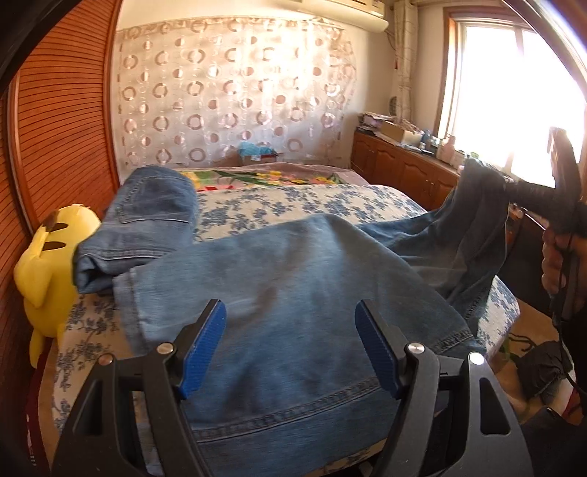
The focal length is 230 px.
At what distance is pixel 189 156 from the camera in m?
1.81

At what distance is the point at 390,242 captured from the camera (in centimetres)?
32.7

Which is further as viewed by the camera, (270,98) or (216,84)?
(270,98)

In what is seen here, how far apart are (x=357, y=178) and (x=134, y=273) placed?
1489 millimetres

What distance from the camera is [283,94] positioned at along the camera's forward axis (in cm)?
172.7

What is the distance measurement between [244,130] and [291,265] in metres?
1.98

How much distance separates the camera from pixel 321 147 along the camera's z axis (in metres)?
2.11

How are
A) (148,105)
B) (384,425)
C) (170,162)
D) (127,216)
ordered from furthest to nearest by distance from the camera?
(170,162) → (148,105) → (127,216) → (384,425)

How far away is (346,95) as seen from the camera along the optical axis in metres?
1.84

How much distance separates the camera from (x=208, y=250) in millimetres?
223

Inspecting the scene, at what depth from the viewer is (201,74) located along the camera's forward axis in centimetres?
140.6

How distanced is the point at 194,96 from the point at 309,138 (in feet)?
3.79

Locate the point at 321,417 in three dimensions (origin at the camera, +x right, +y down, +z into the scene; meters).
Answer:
(0.019, 0.113, 0.114)

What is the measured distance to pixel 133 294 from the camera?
14.9 cm

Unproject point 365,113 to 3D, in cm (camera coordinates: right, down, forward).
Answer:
(74.2, -132.2, 193.2)

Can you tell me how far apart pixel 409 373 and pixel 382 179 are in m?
2.06

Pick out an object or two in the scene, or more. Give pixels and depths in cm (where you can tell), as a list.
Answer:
- bed [257,206]: 41.3 cm
- yellow plush toy [48,264]
- slatted wooden wardrobe [66,121]
- pants [294,294]: 19.7 cm
- window [514,92]

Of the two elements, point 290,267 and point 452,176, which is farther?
point 452,176
